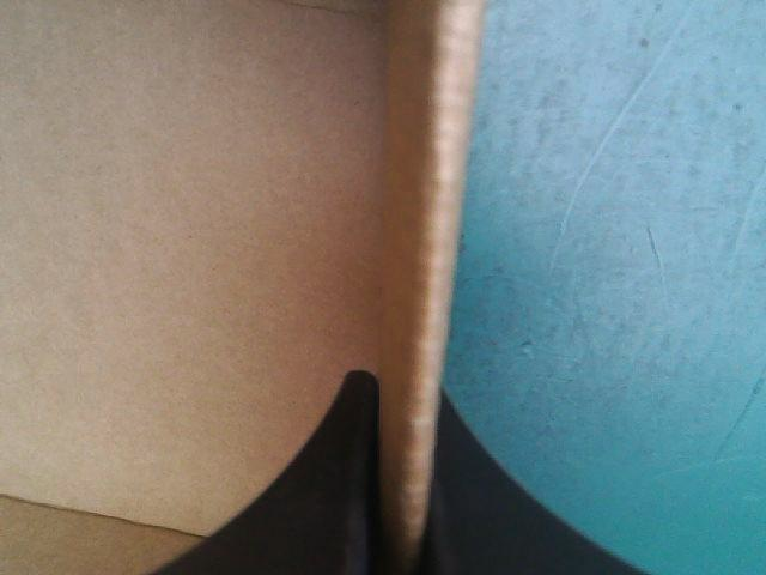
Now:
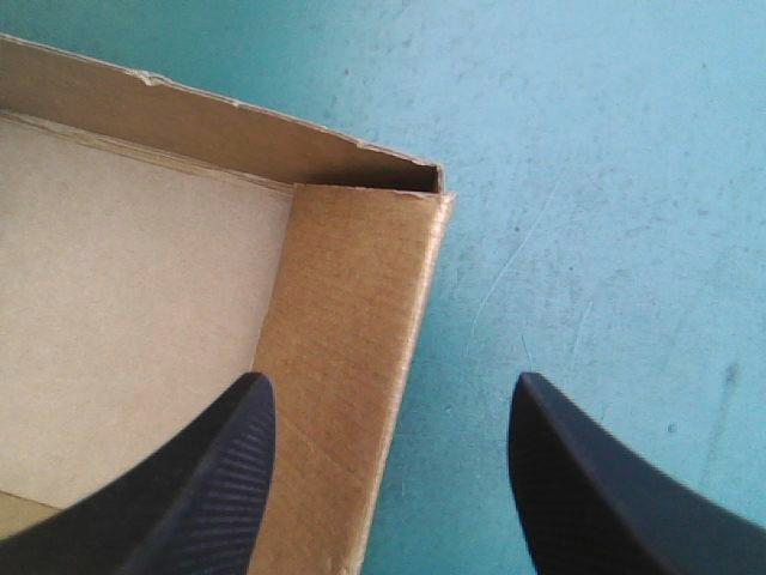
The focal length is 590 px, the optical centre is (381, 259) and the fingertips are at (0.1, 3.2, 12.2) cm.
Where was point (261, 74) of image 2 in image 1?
out of view
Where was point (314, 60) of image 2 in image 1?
out of view
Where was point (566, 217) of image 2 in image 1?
[734, 13]
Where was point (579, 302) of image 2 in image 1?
[750, 164]
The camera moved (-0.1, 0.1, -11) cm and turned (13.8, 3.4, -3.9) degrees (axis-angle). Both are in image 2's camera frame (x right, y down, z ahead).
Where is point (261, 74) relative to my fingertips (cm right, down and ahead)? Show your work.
Match in image 1: out of view, so can't triangulate
Depth by eye ≈ 29.4 cm
Right of the camera = (x - centre x) · depth / focal length = (261 - 381) · 29.4 / 590 = -6.0 cm
Down from the camera = (y - centre y) · depth / focal length = (74 - 259) · 29.4 / 590 = -9.2 cm
Offset = (right, down, depth) - fingertips = (-6.0, -9.2, 29.4) - (0.1, 3.2, 12.2) = (-6.1, -12.4, 17.2) cm
Between the fingers? no
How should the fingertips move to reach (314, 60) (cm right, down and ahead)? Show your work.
Match in image 1: out of view, so can't triangulate
Depth by eye ≈ 29.4 cm
Right of the camera = (x - centre x) · depth / focal length = (314 - 381) · 29.4 / 590 = -3.3 cm
Down from the camera = (y - centre y) · depth / focal length = (60 - 259) · 29.4 / 590 = -9.9 cm
Offset = (right, down, depth) - fingertips = (-3.3, -9.9, 29.4) - (0.1, 3.2, 12.2) = (-3.4, -13.1, 17.2) cm
Between the fingers? no
